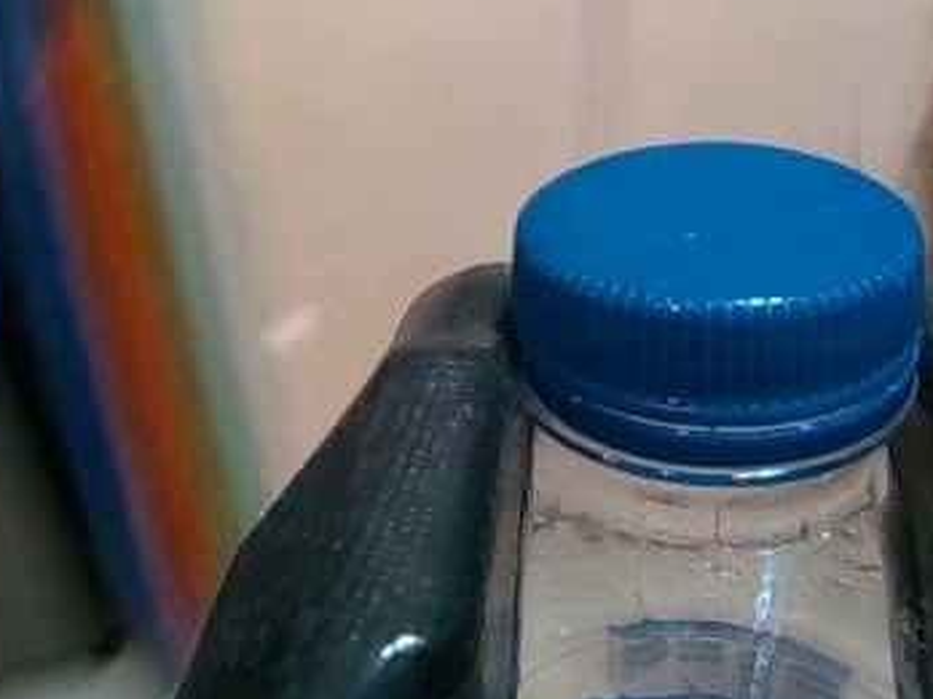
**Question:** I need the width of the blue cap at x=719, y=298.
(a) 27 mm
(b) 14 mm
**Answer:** a

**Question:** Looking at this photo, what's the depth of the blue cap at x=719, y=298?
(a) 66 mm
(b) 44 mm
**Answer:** a

